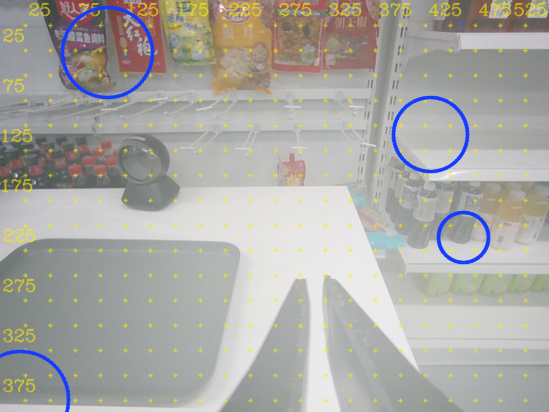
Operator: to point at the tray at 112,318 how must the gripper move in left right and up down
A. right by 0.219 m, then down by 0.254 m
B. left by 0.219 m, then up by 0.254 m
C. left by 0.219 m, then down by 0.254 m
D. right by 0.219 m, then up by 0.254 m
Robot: C.
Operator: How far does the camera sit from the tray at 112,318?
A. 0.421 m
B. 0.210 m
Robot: A.
